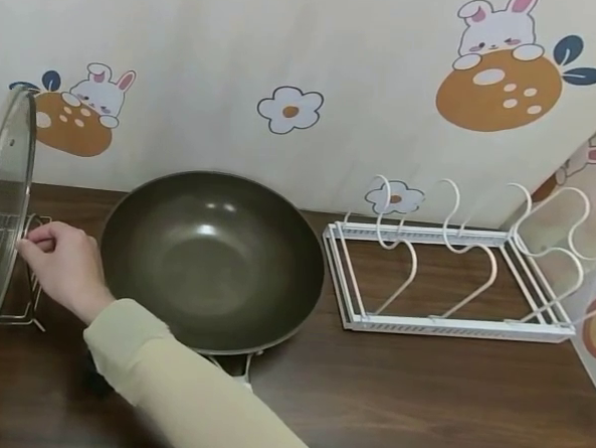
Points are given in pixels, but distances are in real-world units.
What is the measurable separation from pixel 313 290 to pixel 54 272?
12.99 inches

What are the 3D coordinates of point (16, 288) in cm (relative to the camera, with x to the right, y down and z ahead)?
(-38.9, 10.6, 60.0)

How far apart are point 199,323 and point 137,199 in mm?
211

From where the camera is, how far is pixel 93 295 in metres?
0.44

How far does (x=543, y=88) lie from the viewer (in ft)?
2.12

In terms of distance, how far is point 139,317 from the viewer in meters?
0.43

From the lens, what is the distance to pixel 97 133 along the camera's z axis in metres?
0.61

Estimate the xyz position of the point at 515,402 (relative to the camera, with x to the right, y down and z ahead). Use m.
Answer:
(0.266, 0.249, 0.724)

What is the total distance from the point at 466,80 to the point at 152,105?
0.40 metres

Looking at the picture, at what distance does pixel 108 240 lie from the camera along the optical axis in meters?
0.62

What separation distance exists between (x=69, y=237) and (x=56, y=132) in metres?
0.24

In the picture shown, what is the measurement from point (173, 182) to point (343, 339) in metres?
0.34

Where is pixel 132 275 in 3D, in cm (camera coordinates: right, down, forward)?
(-22.6, 8.3, 62.8)

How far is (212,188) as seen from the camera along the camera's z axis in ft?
2.22

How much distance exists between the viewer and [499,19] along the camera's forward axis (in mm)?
571

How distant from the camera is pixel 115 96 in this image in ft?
1.84

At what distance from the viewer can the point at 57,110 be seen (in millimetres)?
579

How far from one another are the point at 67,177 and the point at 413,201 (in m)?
0.56
